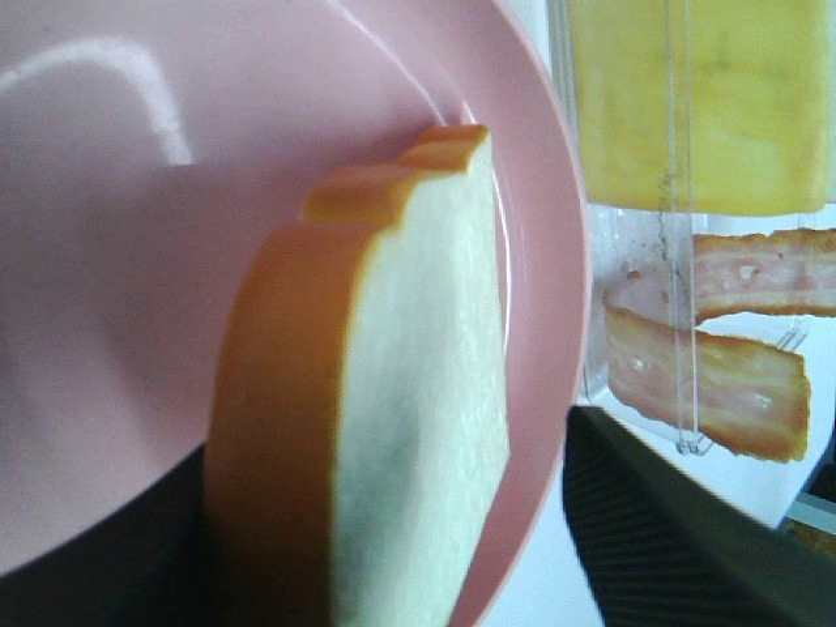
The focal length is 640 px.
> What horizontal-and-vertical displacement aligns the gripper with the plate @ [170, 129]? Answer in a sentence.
The horizontal and vertical correction to target the plate @ [170, 129] is 5 cm left and 5 cm up.
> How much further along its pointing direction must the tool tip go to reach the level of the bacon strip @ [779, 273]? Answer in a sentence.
For the fingertips to be even with the bacon strip @ [779, 273], the arm must advance 20 cm.
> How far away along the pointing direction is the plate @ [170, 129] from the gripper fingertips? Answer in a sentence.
Depth-wise, along the approach, the plate @ [170, 129] lies in front of the fingers by 4 cm.
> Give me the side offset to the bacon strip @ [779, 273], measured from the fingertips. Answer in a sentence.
The horizontal offset in the image from the tool tip to the bacon strip @ [779, 273] is 19 cm right.
